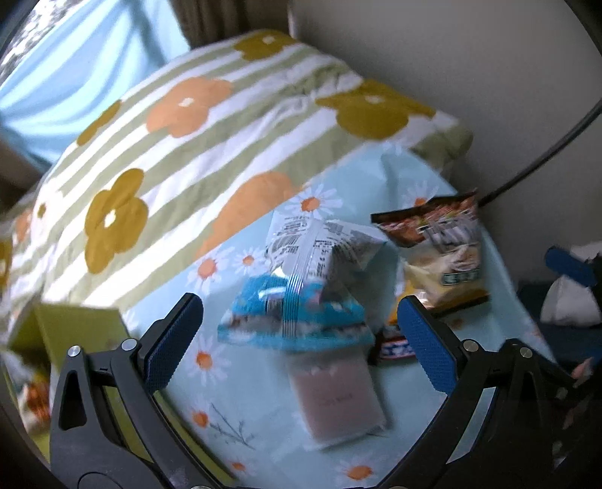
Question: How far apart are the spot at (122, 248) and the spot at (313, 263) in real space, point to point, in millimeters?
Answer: That's roughly 516 millimeters.

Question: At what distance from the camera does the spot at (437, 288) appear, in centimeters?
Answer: I'd estimate 15.8 centimeters.

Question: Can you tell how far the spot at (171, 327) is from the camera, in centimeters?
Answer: Close to 7.6 centimeters.

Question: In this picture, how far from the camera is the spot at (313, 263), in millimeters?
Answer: I'd say 159 millimeters.

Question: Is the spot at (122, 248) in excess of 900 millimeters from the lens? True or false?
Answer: False

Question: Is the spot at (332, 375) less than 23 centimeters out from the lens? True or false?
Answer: True

